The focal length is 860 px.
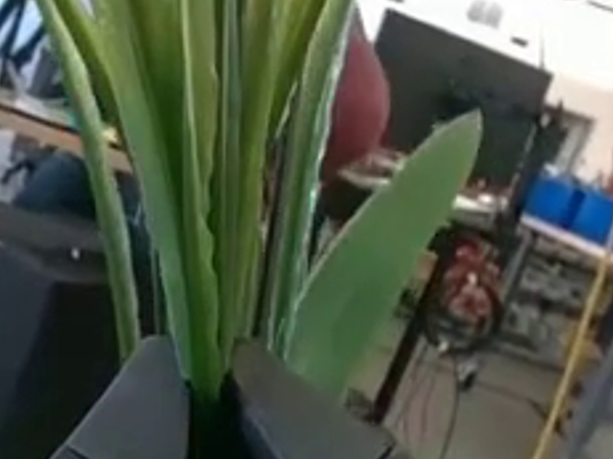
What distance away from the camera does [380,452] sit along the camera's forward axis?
0.075 m

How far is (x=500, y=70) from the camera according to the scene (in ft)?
9.788

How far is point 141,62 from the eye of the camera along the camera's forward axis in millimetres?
84

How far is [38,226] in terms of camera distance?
2.350m

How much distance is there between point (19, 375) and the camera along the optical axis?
195.2 centimetres

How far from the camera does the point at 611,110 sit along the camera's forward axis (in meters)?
4.976

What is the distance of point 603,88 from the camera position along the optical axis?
4965 millimetres

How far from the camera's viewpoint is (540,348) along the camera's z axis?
4.775 metres

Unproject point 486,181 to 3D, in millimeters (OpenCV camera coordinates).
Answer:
(580, -160, 3061)

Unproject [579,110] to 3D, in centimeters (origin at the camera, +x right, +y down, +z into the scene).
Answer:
(141.0, -63.6, 495.7)

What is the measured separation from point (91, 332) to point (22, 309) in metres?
0.203

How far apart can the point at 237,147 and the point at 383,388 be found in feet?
10.626

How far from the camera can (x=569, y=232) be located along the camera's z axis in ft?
12.752

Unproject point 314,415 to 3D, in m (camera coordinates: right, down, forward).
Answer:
(0.000, 0.017, 0.083)

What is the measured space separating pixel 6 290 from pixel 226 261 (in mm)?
2024
